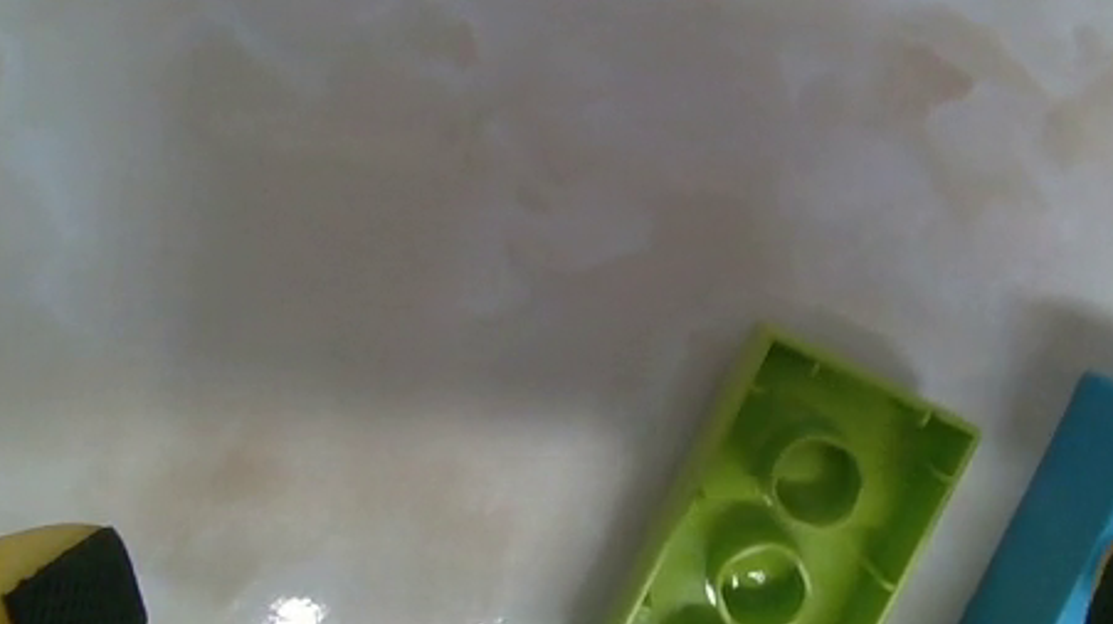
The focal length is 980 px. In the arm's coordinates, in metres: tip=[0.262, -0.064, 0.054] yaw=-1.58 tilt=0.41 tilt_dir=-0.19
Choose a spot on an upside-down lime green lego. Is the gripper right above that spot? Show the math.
Upside-down lime green lego: at (778, 575)
Spot straight below the gripper: (584, 454)
Offset right in the image ≈ 0.026 m
Offset up in the image ≈ -0.015 m
Image right, in the arm's axes = (cos(yaw), sin(yaw)) = (cos(-1.58), sin(-1.58)) = (-0.009, -1.000)
Image up, in the arm's axes = (-sin(yaw), cos(yaw)) = (1.000, -0.009)
Move = offset right × image right + offset up × image up = 0.026 × (-0.009, -1.000) + (-0.015) × (1.000, -0.009) = (-0.015, -0.026) m
Target = tip + move = (0.262, -0.064) + (-0.015, -0.026) = (0.247, -0.090) m
Length of the move = √((-0.015)² + (-0.026)²) = 0.030 m
Lined up (within 0.02 m)? 0.030 ≥ 0.02, so no
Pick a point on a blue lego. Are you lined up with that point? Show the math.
Blue lego: at (1062, 553)
Spot straight below the gripper: (584, 454)
Offset right in the image ≈ 0.063 m
Offset up in the image ≈ -0.011 m
Image right, in the arm's axes = (cos(yaw), sin(yaw)) = (cos(-1.58), sin(-1.58)) = (-0.009, -1.000)
Image up, in the arm's axes = (-sin(yaw), cos(yaw)) = (1.000, -0.009)
Move = offset right × image right + offset up × image up = 0.063 × (-0.009, -1.000) + (-0.011) × (1.000, -0.009) = (-0.012, -0.063) m
Target = tip + move = (0.262, -0.064) + (-0.012, -0.063) = (0.250, -0.127) m
Length of the move = √((-0.012)² + (-0.063)²) = 0.064 m
Lined up (within 0.02 m)? 0.064 ≥ 0.02, so no
